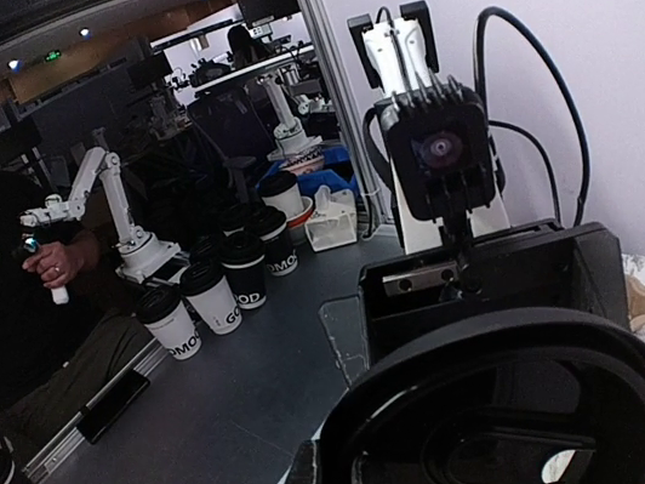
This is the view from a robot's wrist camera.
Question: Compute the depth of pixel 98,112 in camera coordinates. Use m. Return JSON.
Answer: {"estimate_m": 2.69}

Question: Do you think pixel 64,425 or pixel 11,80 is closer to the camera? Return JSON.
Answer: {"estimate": "pixel 64,425"}

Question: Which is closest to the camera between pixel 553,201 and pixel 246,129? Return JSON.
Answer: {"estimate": "pixel 553,201"}

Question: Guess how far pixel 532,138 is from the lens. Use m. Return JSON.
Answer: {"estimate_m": 0.60}

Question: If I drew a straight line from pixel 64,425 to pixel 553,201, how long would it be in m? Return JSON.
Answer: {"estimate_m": 0.98}

